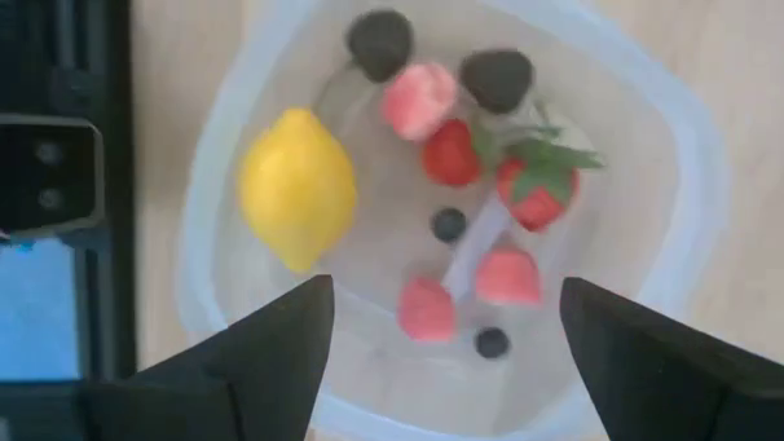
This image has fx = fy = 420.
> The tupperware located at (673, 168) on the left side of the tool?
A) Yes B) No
B
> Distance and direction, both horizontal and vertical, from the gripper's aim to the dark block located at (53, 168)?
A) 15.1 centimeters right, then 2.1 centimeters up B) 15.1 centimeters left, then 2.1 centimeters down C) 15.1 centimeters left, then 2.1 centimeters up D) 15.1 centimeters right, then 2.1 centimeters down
C
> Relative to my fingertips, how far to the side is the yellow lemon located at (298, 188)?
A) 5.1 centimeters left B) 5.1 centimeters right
A
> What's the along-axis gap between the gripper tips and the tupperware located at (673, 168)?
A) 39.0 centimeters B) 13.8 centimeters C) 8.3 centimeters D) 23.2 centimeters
C
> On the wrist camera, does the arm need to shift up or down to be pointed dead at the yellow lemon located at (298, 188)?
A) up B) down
A
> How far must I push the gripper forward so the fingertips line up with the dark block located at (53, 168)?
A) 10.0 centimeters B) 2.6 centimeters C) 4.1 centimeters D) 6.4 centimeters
D
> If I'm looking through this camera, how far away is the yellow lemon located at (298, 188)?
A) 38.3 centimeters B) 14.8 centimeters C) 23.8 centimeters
B
